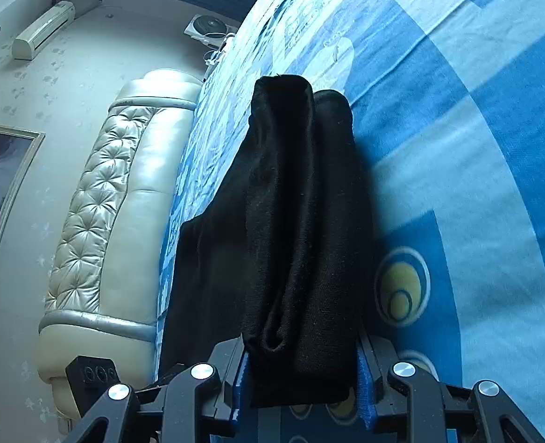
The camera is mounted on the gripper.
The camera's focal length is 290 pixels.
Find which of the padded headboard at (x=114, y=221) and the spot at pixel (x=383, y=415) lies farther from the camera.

the padded headboard at (x=114, y=221)

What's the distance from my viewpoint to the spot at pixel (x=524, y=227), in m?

0.072 m

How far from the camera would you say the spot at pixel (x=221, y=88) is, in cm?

100.2 cm

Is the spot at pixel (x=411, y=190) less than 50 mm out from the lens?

no

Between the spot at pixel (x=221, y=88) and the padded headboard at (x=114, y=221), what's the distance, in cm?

74.3 cm

